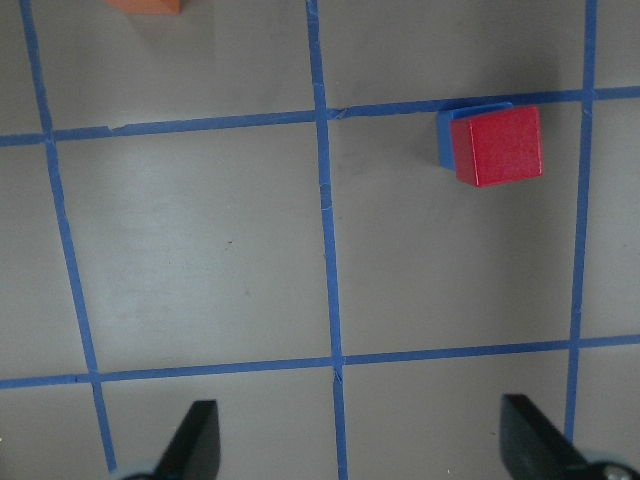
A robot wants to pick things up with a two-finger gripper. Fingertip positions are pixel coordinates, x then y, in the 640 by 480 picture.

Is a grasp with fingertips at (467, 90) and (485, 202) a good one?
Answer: Yes

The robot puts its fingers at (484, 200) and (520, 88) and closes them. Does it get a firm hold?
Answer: Yes

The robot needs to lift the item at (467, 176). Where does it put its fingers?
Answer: [[455, 186], [528, 103]]

